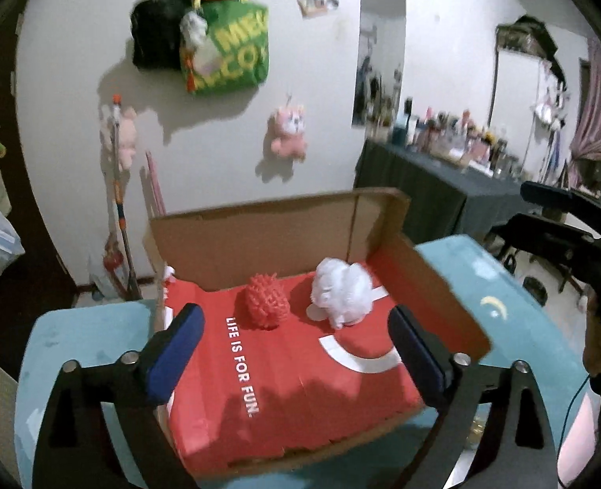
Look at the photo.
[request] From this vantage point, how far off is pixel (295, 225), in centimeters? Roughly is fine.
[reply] 33cm.
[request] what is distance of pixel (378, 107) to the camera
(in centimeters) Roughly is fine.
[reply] 106cm.
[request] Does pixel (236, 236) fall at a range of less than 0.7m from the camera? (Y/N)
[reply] Y.
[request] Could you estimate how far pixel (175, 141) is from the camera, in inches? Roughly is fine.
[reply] 34in.
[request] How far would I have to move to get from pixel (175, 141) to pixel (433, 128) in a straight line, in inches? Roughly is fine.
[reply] 48in.
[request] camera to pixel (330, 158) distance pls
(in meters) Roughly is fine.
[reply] 1.16m.
